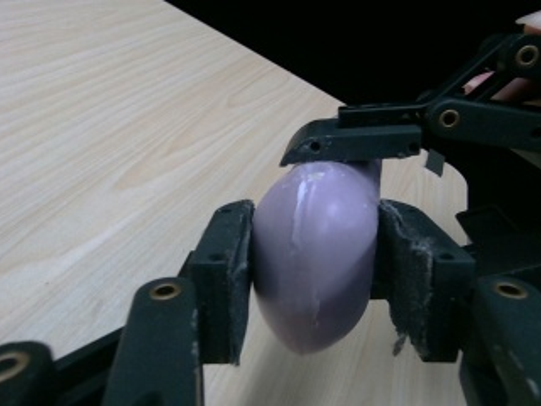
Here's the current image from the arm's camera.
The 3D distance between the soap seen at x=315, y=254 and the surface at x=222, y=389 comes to 129 millimetres.
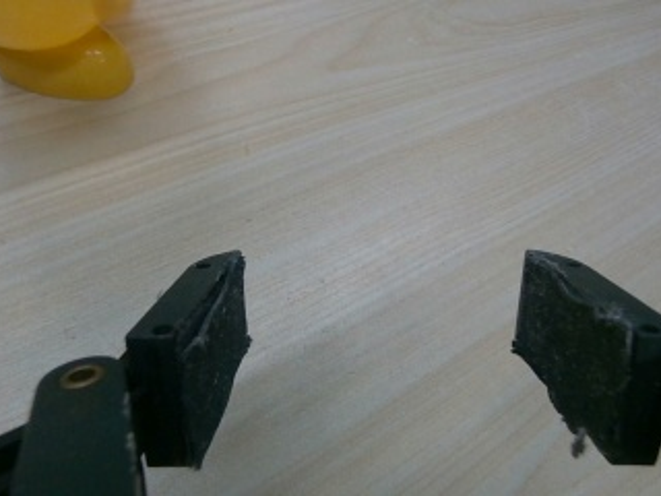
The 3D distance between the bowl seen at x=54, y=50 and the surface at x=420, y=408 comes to 166 millimetres.
